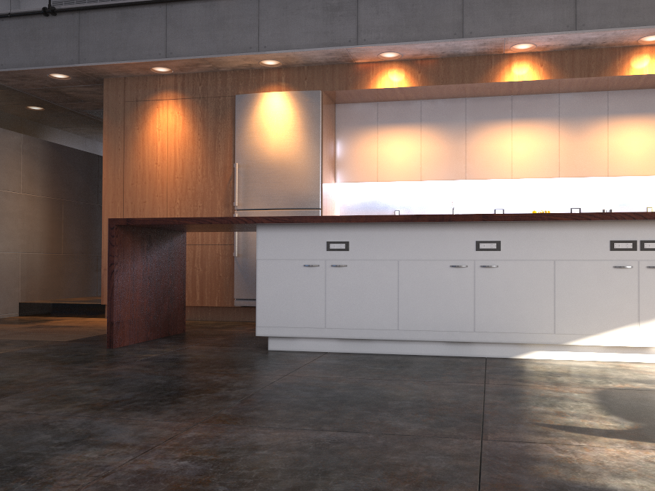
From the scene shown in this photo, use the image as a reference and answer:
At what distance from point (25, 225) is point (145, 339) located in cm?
347

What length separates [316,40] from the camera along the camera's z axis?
631 cm

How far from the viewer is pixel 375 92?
679cm

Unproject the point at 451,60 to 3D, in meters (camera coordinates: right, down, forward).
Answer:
(1.25, -1.87, 6.46)

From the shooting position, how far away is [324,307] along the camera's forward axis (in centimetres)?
455

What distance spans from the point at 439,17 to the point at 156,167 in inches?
135

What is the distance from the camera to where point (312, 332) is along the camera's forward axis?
4563 millimetres

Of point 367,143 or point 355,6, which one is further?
point 367,143

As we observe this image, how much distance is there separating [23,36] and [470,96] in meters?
4.86

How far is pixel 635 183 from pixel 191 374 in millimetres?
5250

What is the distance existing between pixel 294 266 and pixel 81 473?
2737mm

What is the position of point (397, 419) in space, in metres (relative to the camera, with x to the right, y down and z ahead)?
(0.29, 0.71, 2.61)

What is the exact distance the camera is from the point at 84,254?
350 inches

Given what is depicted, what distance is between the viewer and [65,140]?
8831 mm

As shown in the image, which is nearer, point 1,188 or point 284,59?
point 284,59

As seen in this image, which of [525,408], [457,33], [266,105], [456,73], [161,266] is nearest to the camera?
[525,408]

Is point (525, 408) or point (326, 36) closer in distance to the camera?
point (525, 408)

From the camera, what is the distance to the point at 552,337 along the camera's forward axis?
4.16 m

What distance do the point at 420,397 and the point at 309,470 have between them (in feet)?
3.82

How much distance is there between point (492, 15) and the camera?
5891 mm

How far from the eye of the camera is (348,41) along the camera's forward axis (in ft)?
20.4

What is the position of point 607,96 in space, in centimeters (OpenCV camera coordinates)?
(291, -155, 659)

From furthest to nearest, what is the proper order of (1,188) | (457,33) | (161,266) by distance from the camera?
1. (1,188)
2. (457,33)
3. (161,266)
